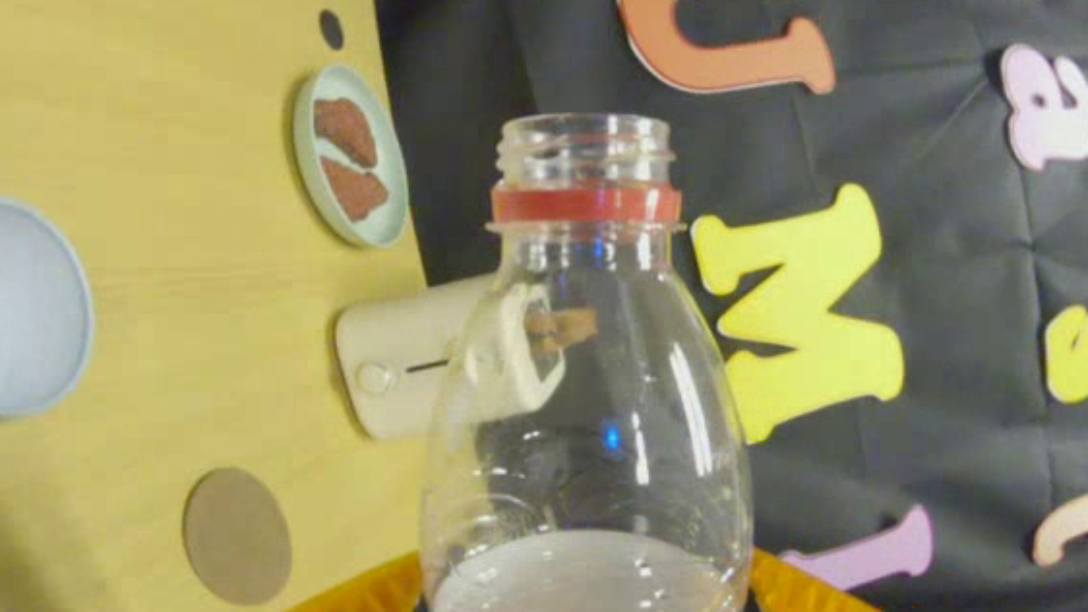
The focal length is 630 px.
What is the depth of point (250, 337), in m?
0.434
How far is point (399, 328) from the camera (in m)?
0.502
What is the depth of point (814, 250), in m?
0.848
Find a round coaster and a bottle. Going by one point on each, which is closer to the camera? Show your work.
Round coaster: at (239, 550), depth ≈ 34.3 cm
Bottle: at (583, 537), depth ≈ 9.4 cm
Compare the depths: 9.4 < 34.3
Closer: bottle
